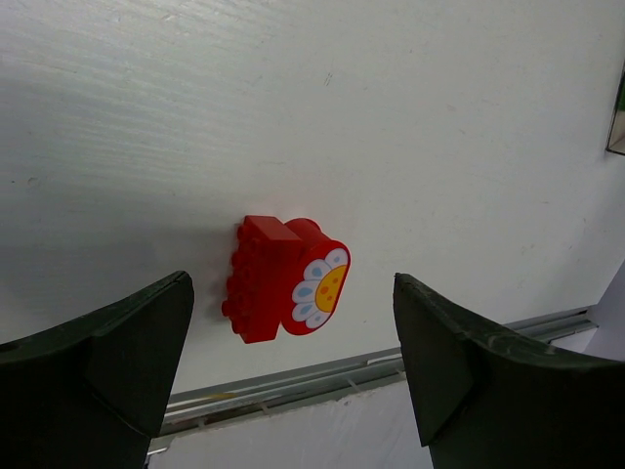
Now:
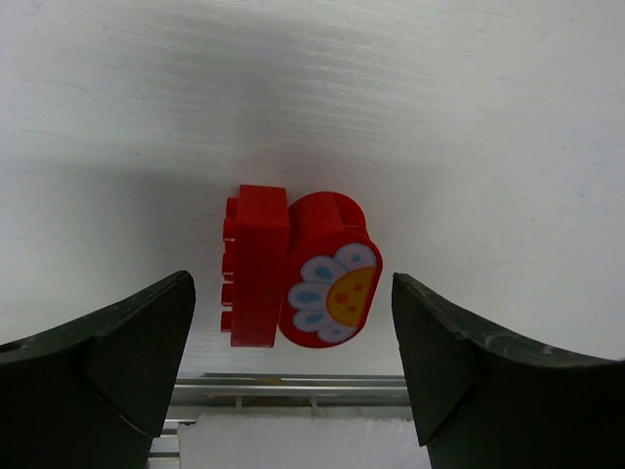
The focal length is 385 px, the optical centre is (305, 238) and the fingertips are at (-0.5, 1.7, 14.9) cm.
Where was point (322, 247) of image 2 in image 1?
[319, 253]
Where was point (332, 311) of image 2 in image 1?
[318, 301]
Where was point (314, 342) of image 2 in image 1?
[302, 329]
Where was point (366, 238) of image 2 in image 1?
[342, 244]
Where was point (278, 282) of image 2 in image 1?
[288, 283]
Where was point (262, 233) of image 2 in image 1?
[285, 245]
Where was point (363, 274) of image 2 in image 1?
[339, 270]
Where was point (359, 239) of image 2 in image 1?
[340, 245]
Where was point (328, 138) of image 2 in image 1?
[304, 169]
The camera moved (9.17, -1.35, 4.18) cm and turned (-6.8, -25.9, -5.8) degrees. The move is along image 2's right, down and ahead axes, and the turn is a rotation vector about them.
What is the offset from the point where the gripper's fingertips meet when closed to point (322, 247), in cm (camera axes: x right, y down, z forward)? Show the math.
Same point in image 1: (319, 253)
Lens distortion: small
Corrected for the turn = (319, 253) rotated by (6.8, 25.9, 5.8) degrees = (510, 217)
Parallax in x = 510 − 322 = 188 px
Pixels from centre = 510 − 305 = 205 px
Depth = (focal length × move right − pixels from centre × move ahead) ÷ parallax = (385 × 9.17 − 205 × 4.18) ÷ 188 = (3530.45 − 856.9) ÷ 188 = 2673.55 ÷ 188 = 14.2 cm
Right of the camera = (x − centre x) × depth ÷ focal length = (322 − 305) × 14.2 ÷ 385 = 0.6 cm
Down from the camera = (y − centre y) × depth ÷ focal length = (247 − 238) × 14.2 ÷ 385 = 0.3 cm
Offset = (right, down, depth) − fingertips = (0.6, 0.3, 14.2) − (-0.5, 1.7, 14.9) = (1.1, -1.4, -0.7) cm
Would closing now pinch that exact spot? maybe
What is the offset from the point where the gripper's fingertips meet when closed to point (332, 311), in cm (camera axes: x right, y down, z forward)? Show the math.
Same point in image 1: (318, 301)
Lens distortion: small
Corrected for the turn = (318, 301) rotated by (6.8, 25.9, 5.8) degrees = (501, 270)
Parallax in x = 501 − 332 = 169 px
Pixels from centre = 501 − 305 = 196 px
Depth = (focal length × move right − pixels from centre × move ahead) ÷ parallax = (385 × 9.17 − 196 × 4.18) ÷ 169 = (3530.45 − 819.28) ÷ 169 = 2711.17 ÷ 169 = 16.0 cm
Right of the camera = (x − centre x) × depth ÷ focal length = (332 − 305) × 16.0 ÷ 385 = 1.1 cm
Down from the camera = (y − centre y) × depth ÷ focal length = (311 − 238) × 16.0 ÷ 385 = 3.0 cm
Offset = (right, down, depth) − fingertips = (1.1, 3.0, 16.0) − (-0.5, 1.7, 14.9) = (1.6, 1.3, 1.1) cm
Would closing now pinch that exact spot? maybe
